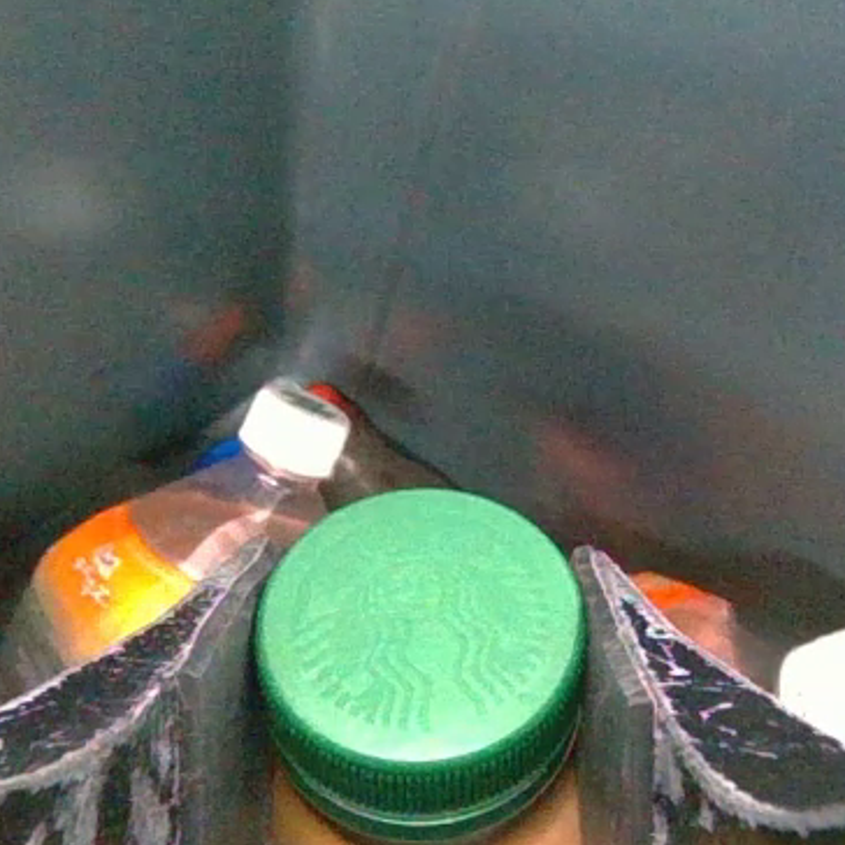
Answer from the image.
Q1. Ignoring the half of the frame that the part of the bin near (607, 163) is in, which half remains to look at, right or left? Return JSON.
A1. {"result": "left"}

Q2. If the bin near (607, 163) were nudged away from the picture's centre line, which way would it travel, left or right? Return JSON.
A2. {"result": "right"}

